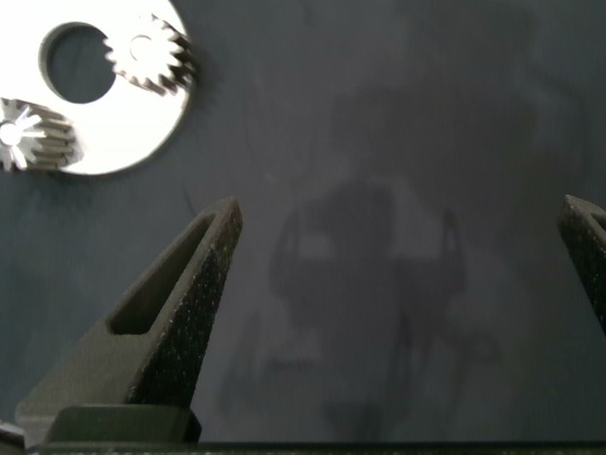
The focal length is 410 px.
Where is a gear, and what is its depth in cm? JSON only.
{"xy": [23, 133], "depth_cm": 23.8}
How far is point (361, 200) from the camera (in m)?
0.28
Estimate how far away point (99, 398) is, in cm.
6.4
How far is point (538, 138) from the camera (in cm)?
27.7
